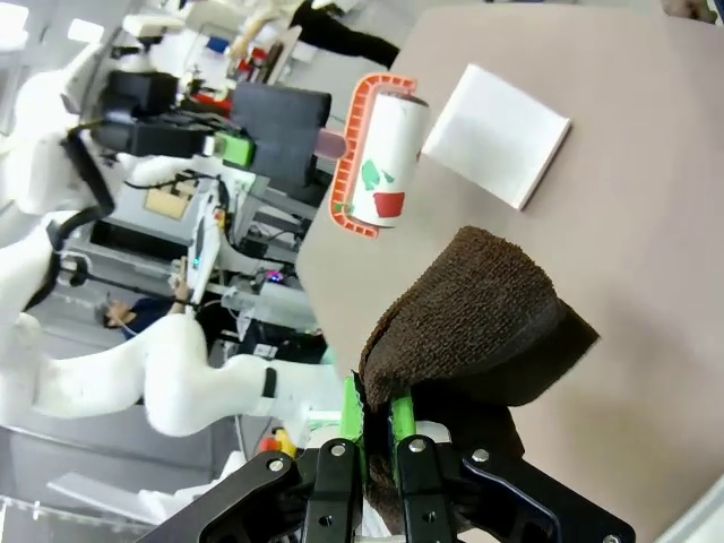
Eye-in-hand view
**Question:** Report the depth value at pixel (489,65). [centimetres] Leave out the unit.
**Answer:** 48.7

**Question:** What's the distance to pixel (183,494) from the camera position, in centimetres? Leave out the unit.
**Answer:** 90.3

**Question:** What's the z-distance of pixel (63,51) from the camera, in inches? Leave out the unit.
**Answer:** 95.8

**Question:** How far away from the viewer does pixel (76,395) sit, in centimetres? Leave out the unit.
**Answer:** 52.3

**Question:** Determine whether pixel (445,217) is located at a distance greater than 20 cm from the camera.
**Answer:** Yep.

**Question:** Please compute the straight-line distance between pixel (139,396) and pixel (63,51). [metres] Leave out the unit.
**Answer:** 3.520

